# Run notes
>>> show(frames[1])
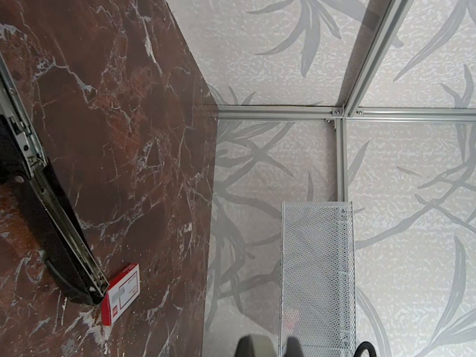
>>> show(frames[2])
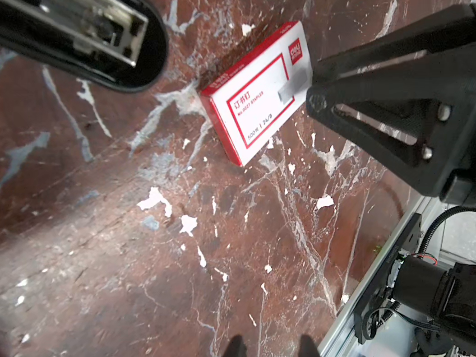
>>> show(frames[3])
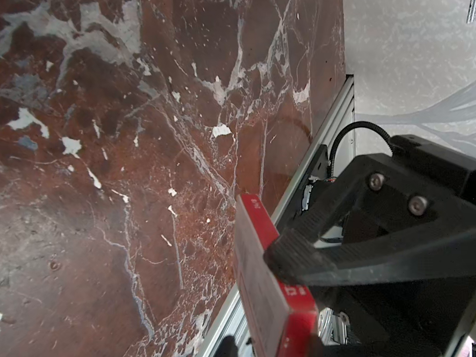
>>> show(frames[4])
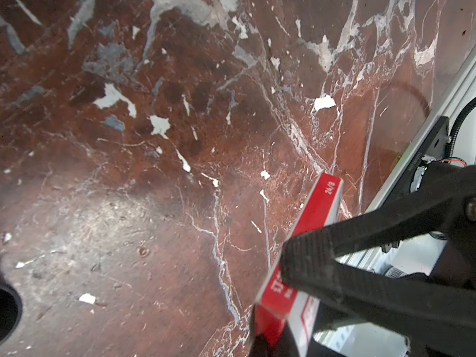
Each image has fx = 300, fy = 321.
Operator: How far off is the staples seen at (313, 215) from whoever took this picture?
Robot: 117 mm.
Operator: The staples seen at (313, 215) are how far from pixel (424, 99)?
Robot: 332 mm.
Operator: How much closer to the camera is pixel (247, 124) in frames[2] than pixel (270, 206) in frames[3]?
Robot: 238 mm.
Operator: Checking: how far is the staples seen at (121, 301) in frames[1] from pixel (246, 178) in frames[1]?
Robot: 568 mm.
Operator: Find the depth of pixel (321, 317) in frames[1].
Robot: 729 mm.
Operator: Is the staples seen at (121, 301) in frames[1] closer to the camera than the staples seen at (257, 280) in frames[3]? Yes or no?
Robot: No.
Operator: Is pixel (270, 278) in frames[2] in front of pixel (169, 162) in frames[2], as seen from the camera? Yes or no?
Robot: No.
